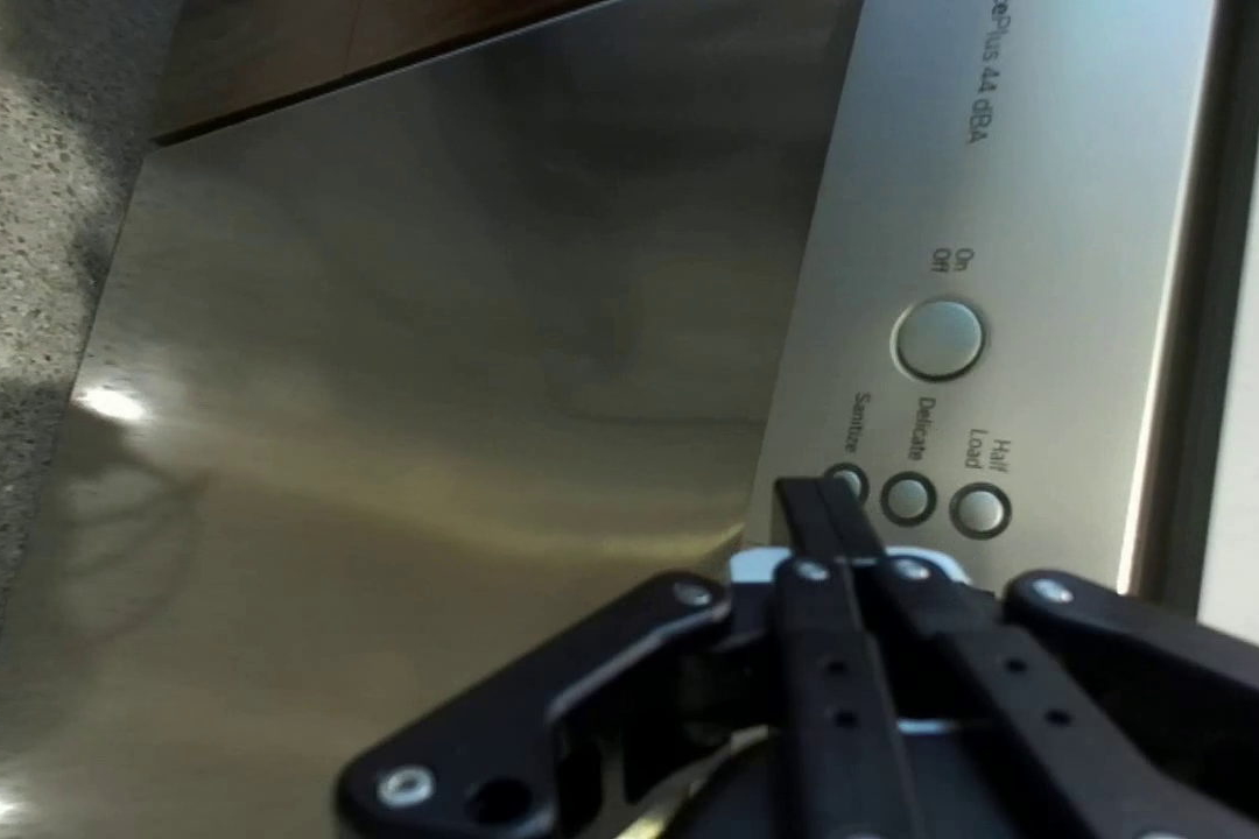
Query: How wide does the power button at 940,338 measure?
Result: 0.8 in
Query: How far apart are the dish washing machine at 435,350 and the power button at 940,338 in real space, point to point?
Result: 9.2 in
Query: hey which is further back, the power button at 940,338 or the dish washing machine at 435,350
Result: the dish washing machine
